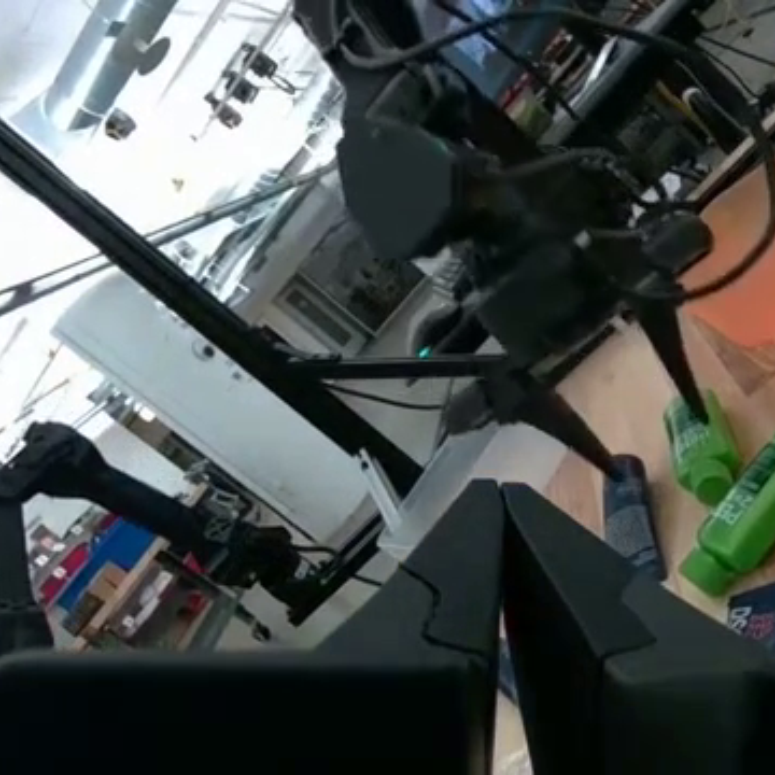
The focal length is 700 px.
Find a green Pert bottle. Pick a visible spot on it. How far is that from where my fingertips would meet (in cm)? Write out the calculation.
Where the fingertips would meet: pixel (500, 507), depth ≈ 10.9 cm
Green Pert bottle: pixel (707, 461), depth ≈ 40.2 cm
Forward = object depth - fingertip depth = 40.2 - 10.9 = 29.3 cm
Right of the fingertips ≈ 14.8 cm
Down from the fingertips ≈ 2.3 cm
Total distance = √(forward² + right² + down²) = √(29.3² + 14.8² + 2.3²) = 32.9 cm
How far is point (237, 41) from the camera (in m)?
5.056
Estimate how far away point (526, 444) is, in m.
0.615
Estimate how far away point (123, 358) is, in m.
4.836
